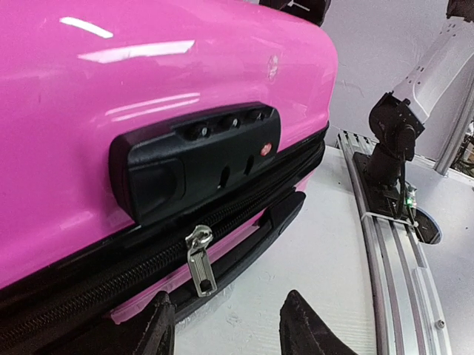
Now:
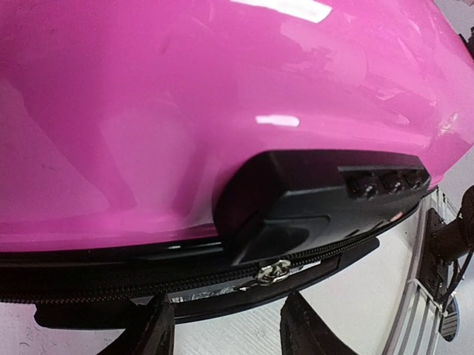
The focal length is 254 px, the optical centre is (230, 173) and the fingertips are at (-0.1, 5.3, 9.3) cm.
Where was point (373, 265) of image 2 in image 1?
[318, 222]
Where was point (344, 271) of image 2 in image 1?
[286, 231]
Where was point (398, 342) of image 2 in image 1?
[381, 271]
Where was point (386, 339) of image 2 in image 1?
[368, 276]
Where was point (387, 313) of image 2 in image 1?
[357, 257]
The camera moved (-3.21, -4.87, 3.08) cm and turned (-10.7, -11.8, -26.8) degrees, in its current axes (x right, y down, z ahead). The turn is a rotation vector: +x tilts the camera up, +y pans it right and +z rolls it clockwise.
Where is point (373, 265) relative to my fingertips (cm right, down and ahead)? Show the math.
Same point in image 1: (318, 222)
Lens distortion: too large to triangulate
Estimated depth ≈ 27.3 cm
Right of the camera ≈ 18.2 cm
Down from the camera ≈ 11.7 cm
Offset = (right, down, depth) - fingertips = (18.2, 11.7, 27.3) - (-0.1, 5.3, 9.3) = (18.3, 6.4, 18.0) cm
Between the fingers? no
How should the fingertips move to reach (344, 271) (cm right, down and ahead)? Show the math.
Same point in image 1: (286, 231)
Lens distortion: too large to triangulate
Estimated depth ≈ 25.4 cm
Right of the camera ≈ 12.9 cm
Down from the camera ≈ 11.1 cm
Offset = (right, down, depth) - fingertips = (12.9, 11.1, 25.4) - (-0.1, 5.3, 9.3) = (13.0, 5.8, 16.1) cm
Between the fingers? no
